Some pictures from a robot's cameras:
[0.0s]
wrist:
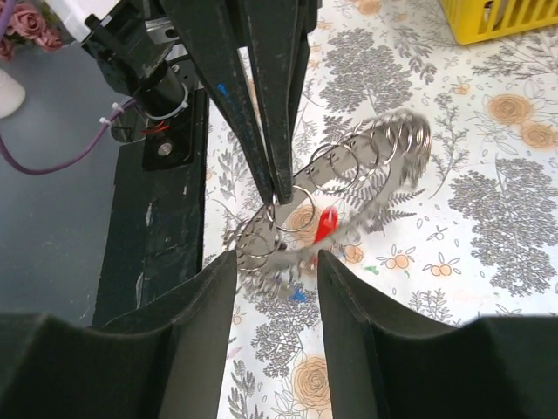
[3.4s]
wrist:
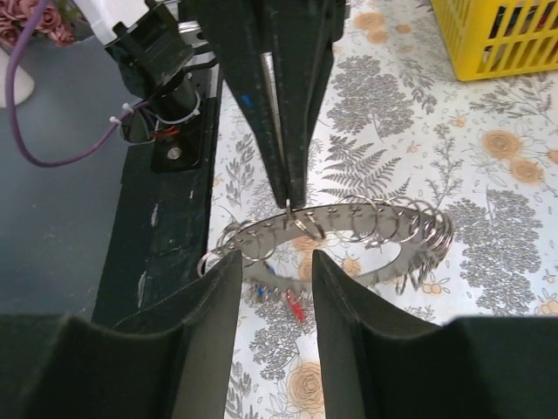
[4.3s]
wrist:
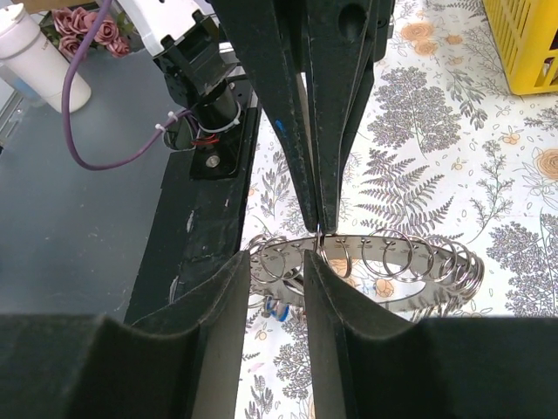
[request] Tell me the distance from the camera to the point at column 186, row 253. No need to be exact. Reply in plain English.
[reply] From the viewpoint of this photo, the point at column 186, row 253 is 0.41 m away.
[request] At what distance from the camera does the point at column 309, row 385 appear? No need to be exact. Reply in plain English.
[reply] The point at column 309, row 385 lies at roughly 0.30 m from the camera.
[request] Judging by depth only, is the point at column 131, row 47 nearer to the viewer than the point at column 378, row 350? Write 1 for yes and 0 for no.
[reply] 0
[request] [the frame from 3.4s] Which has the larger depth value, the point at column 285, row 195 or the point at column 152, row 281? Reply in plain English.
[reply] Of the point at column 285, row 195 and the point at column 152, row 281, the camera is farther from the point at column 152, row 281.
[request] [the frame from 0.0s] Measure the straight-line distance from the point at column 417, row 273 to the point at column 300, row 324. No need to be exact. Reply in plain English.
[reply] Straight-line distance, the point at column 417, row 273 to the point at column 300, row 324: 0.11 m.
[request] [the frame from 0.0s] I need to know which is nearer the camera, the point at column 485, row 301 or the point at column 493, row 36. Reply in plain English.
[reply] The point at column 485, row 301 and the point at column 493, row 36 differ in depth, and the closer of them is the point at column 485, row 301.
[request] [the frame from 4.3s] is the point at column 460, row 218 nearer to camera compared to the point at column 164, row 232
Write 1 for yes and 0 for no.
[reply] 1
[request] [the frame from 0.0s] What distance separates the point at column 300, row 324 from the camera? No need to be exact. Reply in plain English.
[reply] In camera coordinates, the point at column 300, row 324 has a depth of 0.31 m.
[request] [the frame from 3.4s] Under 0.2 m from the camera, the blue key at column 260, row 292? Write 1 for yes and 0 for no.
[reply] 0
